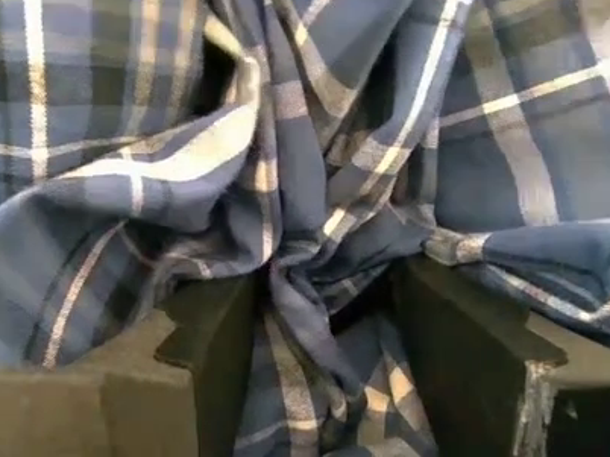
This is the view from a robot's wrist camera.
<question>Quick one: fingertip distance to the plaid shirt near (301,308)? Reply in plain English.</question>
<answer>0.022 m, roughly.</answer>
